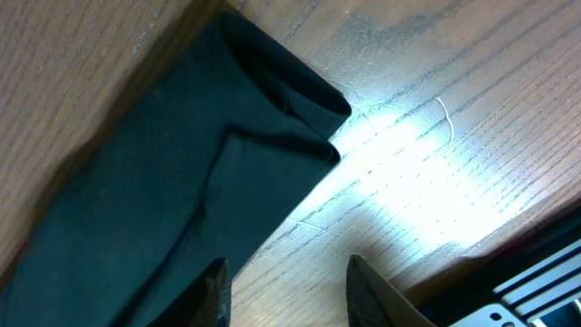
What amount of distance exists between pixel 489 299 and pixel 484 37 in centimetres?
17.8

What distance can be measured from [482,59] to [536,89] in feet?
0.13

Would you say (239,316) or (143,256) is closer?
(143,256)

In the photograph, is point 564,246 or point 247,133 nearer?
point 247,133

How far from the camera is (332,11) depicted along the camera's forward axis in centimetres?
15.6

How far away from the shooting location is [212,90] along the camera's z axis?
16.5cm

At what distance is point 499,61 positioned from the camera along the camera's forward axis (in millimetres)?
172

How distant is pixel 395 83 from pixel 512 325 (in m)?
0.20

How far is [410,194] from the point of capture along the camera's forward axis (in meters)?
0.21

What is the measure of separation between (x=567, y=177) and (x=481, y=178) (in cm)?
5.7

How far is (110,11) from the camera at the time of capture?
0.15 metres

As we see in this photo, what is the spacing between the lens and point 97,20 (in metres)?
0.15

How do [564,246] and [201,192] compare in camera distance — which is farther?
[564,246]

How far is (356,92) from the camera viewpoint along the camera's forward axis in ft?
0.58

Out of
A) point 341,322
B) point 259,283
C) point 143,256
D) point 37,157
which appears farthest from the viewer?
point 341,322

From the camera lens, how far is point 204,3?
0.498ft

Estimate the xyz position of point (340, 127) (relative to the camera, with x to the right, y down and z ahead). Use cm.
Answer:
(2.8, -2.0, 18.4)

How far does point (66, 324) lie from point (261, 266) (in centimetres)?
15.5

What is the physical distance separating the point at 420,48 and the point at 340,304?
7.88 inches

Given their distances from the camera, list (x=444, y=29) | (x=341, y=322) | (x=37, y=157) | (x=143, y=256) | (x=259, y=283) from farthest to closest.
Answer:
(x=341, y=322) → (x=259, y=283) → (x=143, y=256) → (x=37, y=157) → (x=444, y=29)

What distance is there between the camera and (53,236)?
8.37 inches

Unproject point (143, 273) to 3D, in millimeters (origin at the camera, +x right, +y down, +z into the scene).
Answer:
(-103, 77, 227)

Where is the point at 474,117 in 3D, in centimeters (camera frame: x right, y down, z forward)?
(10.5, -2.6, 18.8)
